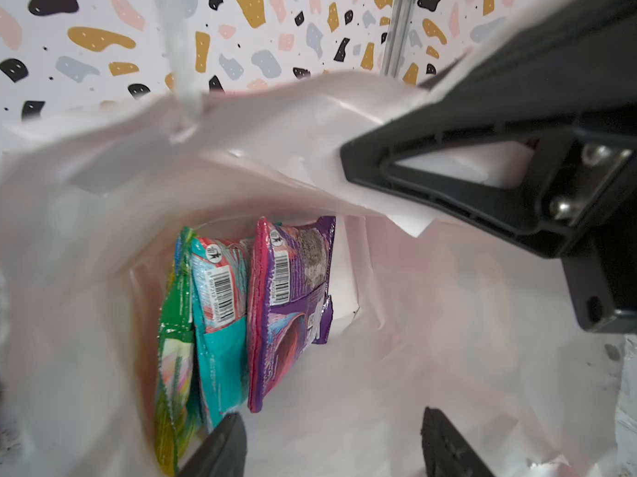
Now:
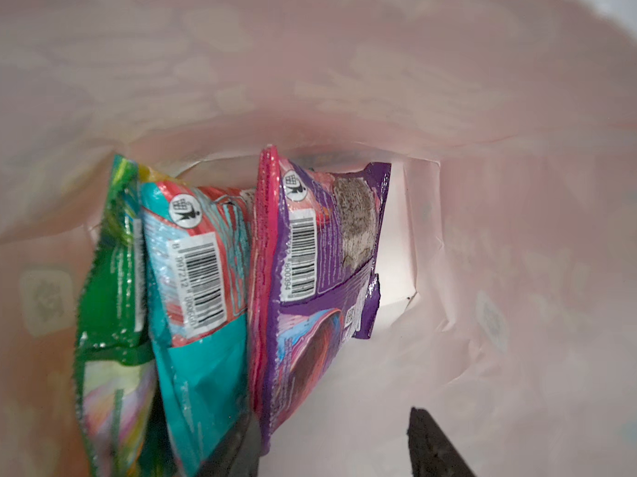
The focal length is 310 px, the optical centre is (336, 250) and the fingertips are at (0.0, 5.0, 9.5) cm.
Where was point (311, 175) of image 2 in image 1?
[284, 230]
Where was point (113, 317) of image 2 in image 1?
[177, 314]
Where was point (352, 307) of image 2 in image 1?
[312, 314]
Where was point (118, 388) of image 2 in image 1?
[179, 356]
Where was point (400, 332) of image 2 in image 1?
[349, 335]
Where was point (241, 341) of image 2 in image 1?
[243, 332]
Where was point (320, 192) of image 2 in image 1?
[290, 240]
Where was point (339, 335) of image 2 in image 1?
[305, 332]
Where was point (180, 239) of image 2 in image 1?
[211, 269]
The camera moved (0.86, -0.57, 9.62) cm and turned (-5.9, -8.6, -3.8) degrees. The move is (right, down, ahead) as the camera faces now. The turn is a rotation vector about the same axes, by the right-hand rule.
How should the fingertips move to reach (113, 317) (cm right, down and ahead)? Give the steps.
In image 1: (177, 314)
Lens distortion: small
Corrected for the turn = (177, 314) rotated by (5.9, 8.6, 3.8) degrees = (231, 270)
Disparity in x = 231 - 113 = 118 px
Pixels from centre = 231 - 336 = -105 px
Depth = (focal length * move right - pixels from centre * move ahead) / disparity = (310 * 0.86 - (-105) * 9.62) / 118 = (266.6 - (-1010.1)) / 118 = 1276.7 / 118 = 10.8 cm
Right of the camera = (x - centre x) * depth / focal length = (113 - 336) * 10.8 / 310 = -7.8 cm
Down from the camera = (y - centre y) * depth / focal length = (317 - 250) * 10.8 / 310 = 2.3 cm
Offset = (right, down, depth) - fingertips = (-7.8, 2.3, 10.8) - (0.0, 5.0, 9.5) = (-7.8, -2.7, 1.3) cm
Would closing now pinch that exact spot? no
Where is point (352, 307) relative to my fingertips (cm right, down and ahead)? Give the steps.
In image 1: (312, 314)
Lens distortion: small, but non-square pixels can throw off triangulation
Estimated depth: about 16.6 cm
Right of the camera: about 0.8 cm
Down from the camera: about 2.9 cm
Offset = (right, down, depth) - fingertips = (0.8, 2.9, 16.6) - (0.0, 5.0, 9.5) = (0.8, -2.1, 7.1) cm
Would closing now pinch that exact spot? no
